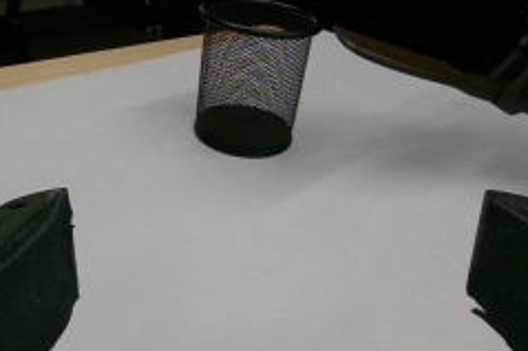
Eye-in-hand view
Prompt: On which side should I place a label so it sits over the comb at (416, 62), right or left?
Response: right

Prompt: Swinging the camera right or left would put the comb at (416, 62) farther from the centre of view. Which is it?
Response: left

